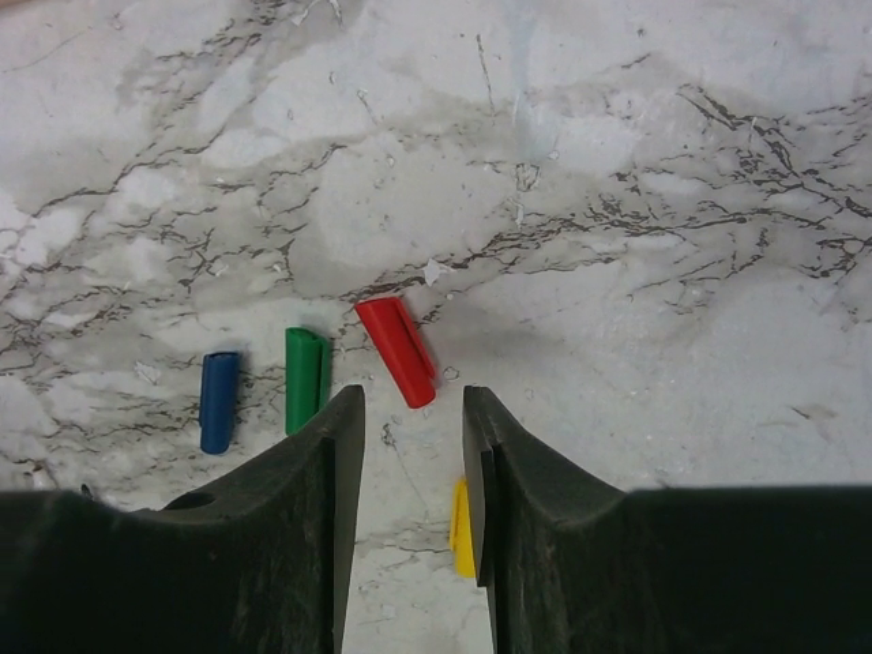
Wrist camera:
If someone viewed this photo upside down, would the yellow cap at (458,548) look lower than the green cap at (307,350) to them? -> no
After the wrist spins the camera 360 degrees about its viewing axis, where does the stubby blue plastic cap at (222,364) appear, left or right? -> left
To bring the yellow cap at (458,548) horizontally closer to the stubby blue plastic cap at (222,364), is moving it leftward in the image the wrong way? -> no
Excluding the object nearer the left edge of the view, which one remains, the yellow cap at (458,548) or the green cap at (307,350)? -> the yellow cap
